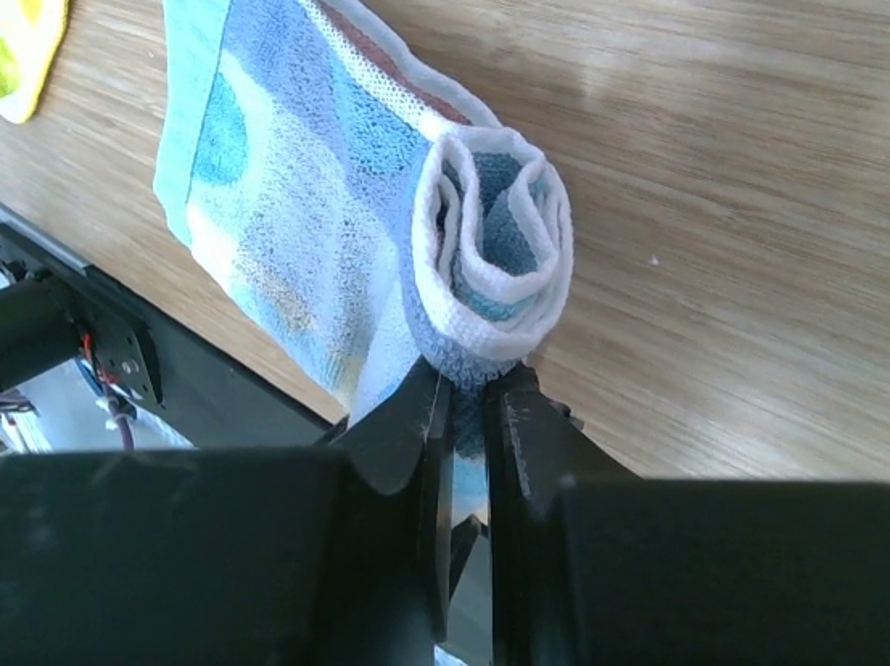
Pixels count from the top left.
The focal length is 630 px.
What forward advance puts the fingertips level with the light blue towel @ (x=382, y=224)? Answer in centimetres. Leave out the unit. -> 4.1
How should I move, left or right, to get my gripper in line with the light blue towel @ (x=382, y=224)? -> left
